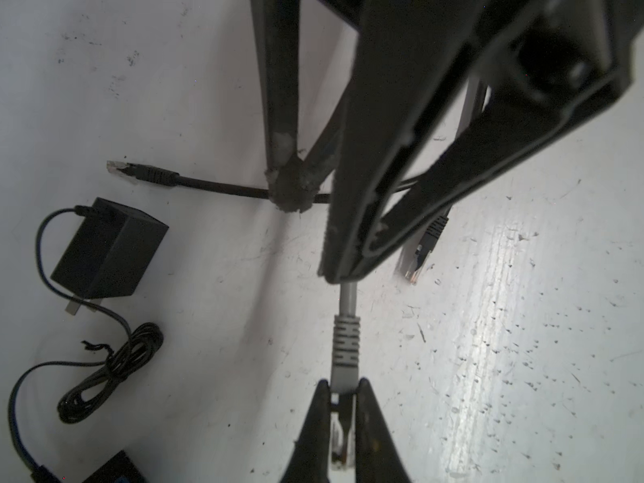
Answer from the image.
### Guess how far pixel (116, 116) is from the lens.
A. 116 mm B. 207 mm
B. 207 mm

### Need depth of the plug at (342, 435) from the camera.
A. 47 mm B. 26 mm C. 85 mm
C. 85 mm

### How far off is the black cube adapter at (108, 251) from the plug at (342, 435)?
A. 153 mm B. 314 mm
A. 153 mm

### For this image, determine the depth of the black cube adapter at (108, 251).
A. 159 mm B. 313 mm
A. 159 mm

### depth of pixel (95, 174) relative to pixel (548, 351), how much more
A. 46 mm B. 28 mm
A. 46 mm

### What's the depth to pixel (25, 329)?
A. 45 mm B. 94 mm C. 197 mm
C. 197 mm

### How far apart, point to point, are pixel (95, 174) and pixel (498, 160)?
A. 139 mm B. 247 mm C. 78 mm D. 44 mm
B. 247 mm

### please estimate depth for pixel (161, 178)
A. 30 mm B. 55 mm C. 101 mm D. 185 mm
D. 185 mm

